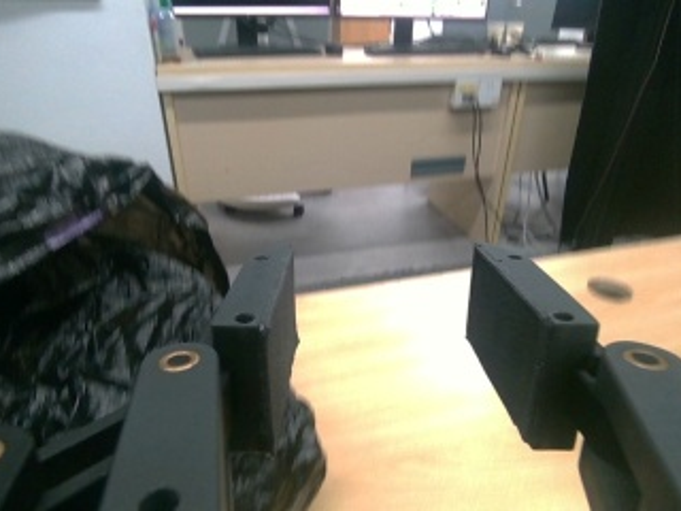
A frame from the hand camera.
The depth of the spot at pixel (420, 443) is 1.2 feet.
The depth of the spot at pixel (426, 101) is 5.0 feet.
The depth of the spot at pixel (441, 258) is 6.0 feet.
The depth of the spot at pixel (347, 167) is 5.1 feet.
The depth of the spot at pixel (194, 156) is 4.6 feet.
